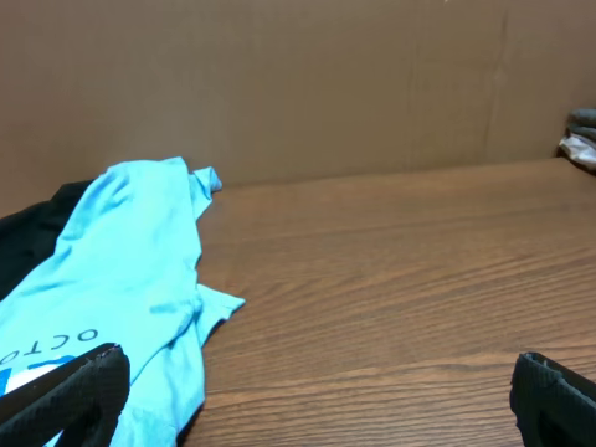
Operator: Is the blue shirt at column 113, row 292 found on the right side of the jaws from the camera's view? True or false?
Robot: false
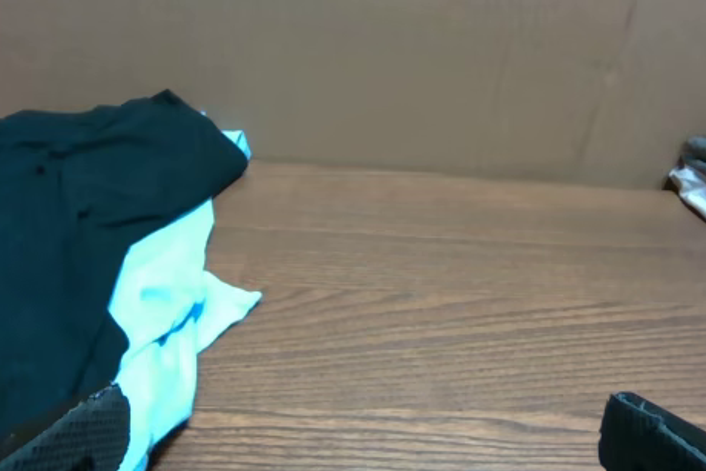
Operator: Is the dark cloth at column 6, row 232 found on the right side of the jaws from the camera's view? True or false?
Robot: false
